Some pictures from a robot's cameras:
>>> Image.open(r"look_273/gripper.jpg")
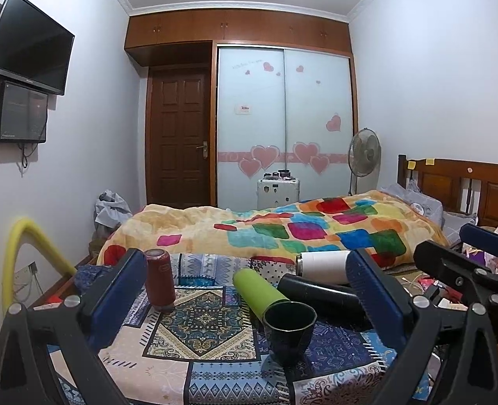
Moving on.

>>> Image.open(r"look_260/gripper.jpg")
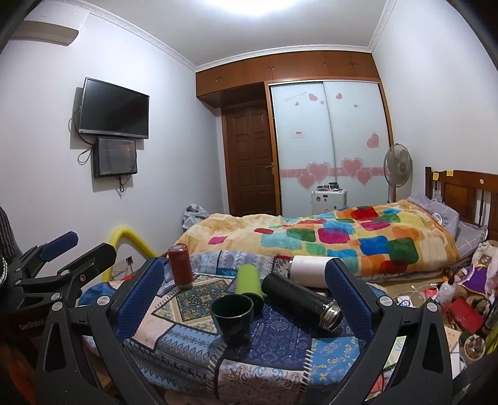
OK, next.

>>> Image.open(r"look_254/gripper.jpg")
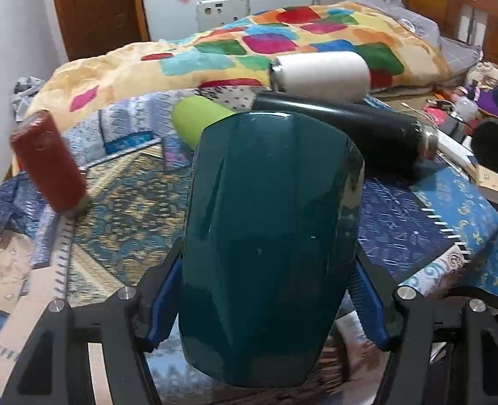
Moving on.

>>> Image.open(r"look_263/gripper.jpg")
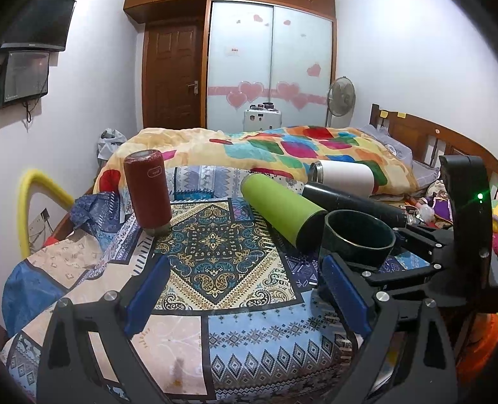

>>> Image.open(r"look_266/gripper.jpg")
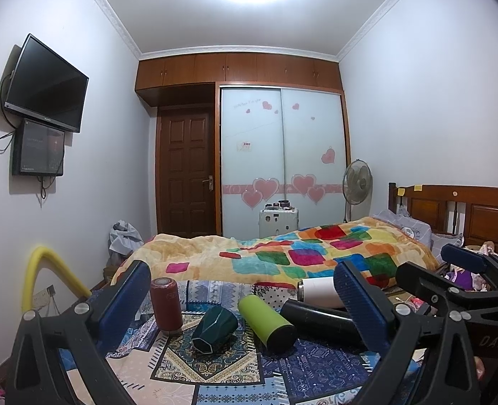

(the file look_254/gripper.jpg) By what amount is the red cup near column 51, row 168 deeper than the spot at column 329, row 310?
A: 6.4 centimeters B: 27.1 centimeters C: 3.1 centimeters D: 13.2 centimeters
D

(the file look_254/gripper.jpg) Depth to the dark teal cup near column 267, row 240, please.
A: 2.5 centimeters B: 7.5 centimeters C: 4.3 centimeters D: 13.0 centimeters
B

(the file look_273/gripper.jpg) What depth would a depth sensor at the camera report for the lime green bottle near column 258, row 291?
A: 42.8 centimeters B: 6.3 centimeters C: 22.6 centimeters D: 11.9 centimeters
A

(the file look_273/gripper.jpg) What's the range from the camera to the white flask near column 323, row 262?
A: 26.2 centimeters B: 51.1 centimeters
B

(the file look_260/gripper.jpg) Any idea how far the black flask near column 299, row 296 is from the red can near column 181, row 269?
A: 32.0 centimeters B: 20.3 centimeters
A

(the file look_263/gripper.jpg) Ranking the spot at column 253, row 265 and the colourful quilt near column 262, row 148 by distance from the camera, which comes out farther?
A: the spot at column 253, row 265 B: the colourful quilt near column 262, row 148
B

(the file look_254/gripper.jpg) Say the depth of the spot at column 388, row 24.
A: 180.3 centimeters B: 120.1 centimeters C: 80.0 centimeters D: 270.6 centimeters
C

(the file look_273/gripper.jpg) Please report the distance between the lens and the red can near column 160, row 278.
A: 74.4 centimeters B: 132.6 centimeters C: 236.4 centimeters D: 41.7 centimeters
D

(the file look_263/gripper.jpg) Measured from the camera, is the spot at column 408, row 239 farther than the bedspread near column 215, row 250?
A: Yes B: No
B

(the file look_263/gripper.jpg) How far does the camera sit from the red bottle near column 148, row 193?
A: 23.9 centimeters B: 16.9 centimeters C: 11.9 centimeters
A

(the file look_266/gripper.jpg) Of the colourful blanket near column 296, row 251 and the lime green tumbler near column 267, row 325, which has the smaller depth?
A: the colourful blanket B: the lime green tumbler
B

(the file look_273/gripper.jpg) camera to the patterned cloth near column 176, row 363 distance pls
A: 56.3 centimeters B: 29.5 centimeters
B

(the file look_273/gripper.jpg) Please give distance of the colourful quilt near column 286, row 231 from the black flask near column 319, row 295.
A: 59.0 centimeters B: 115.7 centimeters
A

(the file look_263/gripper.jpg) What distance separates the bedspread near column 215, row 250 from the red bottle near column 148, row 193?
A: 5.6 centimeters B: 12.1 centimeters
B

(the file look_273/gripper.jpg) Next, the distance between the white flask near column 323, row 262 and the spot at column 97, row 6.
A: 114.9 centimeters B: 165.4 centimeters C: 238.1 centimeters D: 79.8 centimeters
C

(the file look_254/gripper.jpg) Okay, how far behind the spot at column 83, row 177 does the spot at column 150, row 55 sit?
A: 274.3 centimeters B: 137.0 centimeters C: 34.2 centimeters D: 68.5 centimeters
C

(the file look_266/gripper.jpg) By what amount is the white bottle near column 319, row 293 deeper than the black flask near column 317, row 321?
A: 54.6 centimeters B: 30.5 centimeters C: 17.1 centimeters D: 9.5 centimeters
D

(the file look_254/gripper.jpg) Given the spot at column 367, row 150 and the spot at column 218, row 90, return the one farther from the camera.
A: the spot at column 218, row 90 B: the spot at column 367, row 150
A

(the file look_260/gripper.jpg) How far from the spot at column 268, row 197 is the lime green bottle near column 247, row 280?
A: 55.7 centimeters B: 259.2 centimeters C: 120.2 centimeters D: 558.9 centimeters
B

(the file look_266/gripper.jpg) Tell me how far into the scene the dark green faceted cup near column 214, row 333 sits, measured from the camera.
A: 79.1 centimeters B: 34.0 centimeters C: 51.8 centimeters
B

